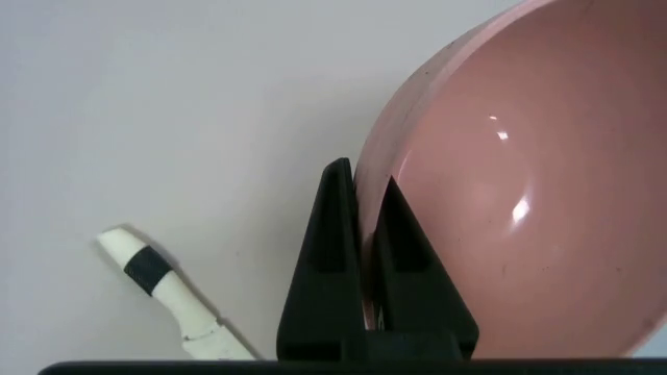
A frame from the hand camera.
(1) Range to pixel x=264, y=22?
A. 161 mm B. 36 mm C. 342 mm D. 76 mm
Solution: C
(2) Pixel x=58, y=354 is how far from the camera?
A. 75 mm B. 158 mm C. 230 mm D. 109 mm
Solution: C
(3) Pixel x=475, y=153 and pixel x=172, y=159: distance?
A. 125 mm B. 879 mm C. 240 mm D. 459 mm
Solution: C
(4) Camera distance of pixel x=172, y=159?
A. 159 mm B. 284 mm C. 506 mm D. 901 mm
Solution: B
(5) How much distance separates the camera from pixel x=148, y=283?
A. 378 mm B. 238 mm
Solution: B
